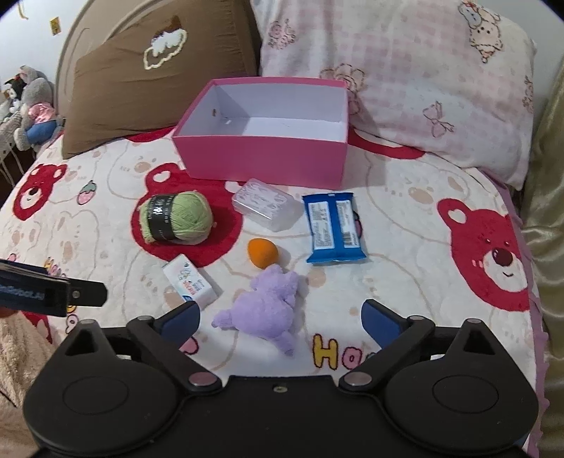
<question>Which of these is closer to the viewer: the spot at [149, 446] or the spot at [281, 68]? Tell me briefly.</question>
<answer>Looks like the spot at [149, 446].</answer>
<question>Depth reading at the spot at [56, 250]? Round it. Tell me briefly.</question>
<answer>The camera is 41 cm from the spot at [56, 250].</answer>
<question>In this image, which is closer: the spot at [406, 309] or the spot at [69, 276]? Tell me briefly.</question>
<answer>That's the spot at [406, 309].</answer>
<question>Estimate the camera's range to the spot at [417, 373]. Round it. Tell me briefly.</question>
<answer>Roughly 5 cm.</answer>
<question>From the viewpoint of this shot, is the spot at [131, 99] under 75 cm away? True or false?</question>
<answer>True</answer>
